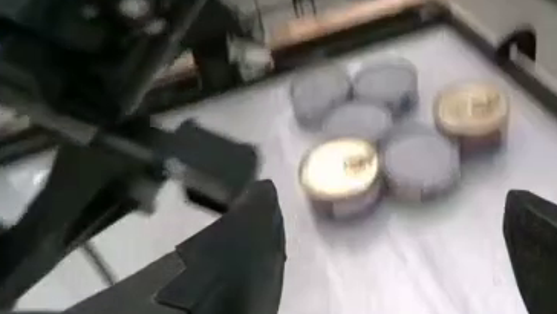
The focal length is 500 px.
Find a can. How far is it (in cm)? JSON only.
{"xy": [340, 179], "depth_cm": 50.4}
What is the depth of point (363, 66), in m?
0.742
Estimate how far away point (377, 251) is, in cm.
47.8
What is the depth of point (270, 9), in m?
2.927
